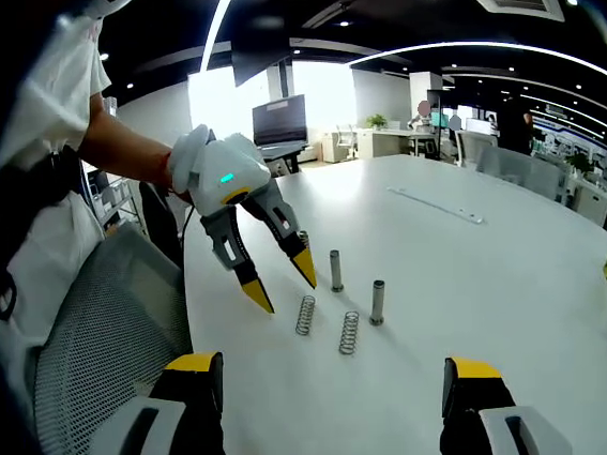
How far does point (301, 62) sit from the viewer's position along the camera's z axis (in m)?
3.907

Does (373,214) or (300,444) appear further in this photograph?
(373,214)

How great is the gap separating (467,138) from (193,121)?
4087 mm

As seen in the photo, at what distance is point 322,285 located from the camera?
0.306 meters

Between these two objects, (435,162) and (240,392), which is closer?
(240,392)

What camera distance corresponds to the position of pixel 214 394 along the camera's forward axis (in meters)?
0.066

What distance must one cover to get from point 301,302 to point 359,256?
12.9 cm

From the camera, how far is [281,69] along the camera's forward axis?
91.0 centimetres

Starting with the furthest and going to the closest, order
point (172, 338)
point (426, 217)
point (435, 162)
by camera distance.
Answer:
point (435, 162) > point (426, 217) > point (172, 338)

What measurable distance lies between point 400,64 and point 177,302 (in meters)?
6.552

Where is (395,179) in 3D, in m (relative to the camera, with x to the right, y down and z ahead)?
(0.315, -0.173, 0.731)

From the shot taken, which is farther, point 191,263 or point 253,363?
point 191,263

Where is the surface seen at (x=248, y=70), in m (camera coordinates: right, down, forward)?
(-0.292, -0.793, 0.917)

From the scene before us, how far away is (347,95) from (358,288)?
209.01 inches

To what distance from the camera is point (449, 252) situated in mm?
327

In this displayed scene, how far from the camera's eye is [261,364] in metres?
0.203

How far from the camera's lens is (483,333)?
0.579 ft

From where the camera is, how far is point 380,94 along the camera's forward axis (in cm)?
477.0

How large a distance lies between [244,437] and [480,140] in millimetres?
2169

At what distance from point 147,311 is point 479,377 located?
35.8 cm

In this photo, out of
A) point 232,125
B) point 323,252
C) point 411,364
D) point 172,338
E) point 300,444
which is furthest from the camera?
point 232,125

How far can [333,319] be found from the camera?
0.813 ft

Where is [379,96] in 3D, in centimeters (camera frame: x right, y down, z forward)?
(177.7, -332.7, 477.7)
